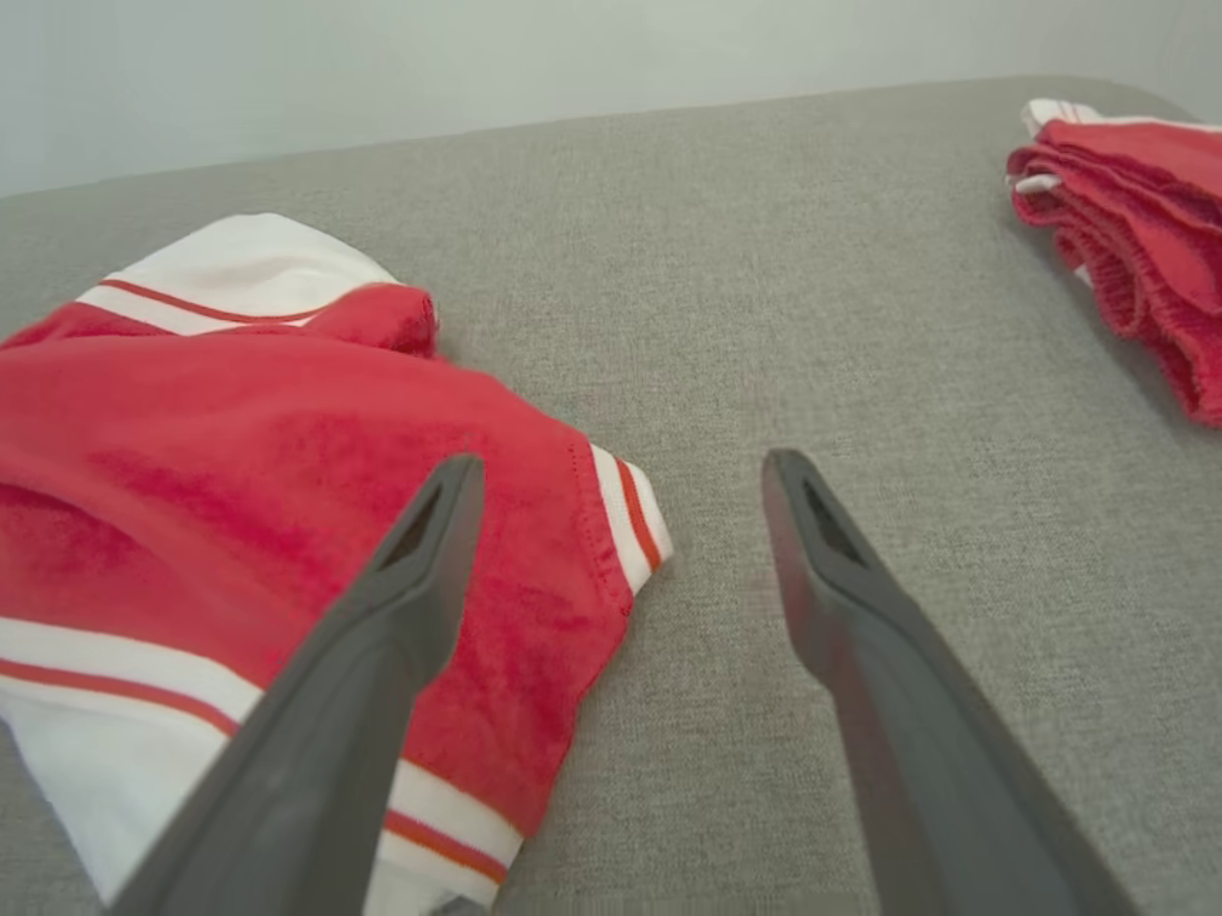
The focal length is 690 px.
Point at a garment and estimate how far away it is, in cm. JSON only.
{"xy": [123, 489], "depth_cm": 16.3}
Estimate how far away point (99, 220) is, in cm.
35.4
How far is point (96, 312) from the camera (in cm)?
23.9
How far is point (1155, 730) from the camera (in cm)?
15.8
